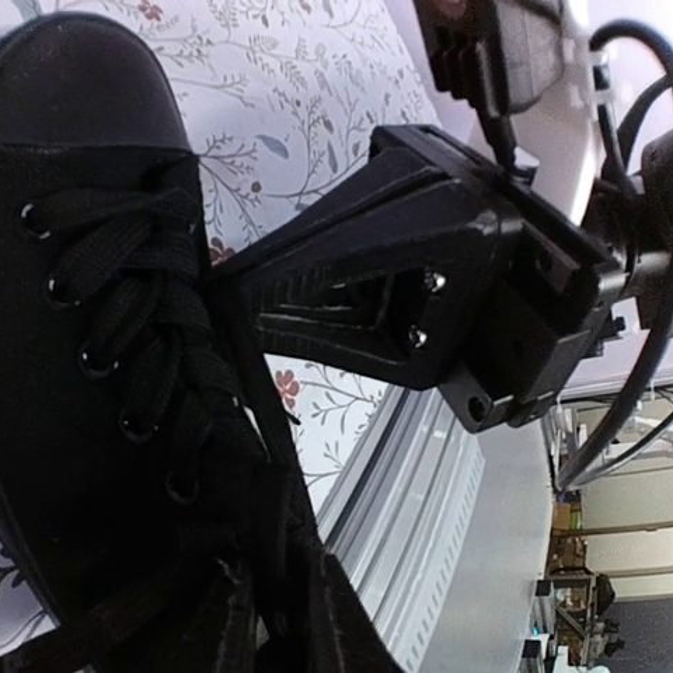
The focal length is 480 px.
To back off from the black canvas shoe at (86, 396), should the gripper head right or left in the camera's view?
A: left
B: right
-> B
If the next step is grabbing the black canvas shoe at (86, 396), which way, left or right in the camera image, should the gripper head?
A: right
B: left
-> B
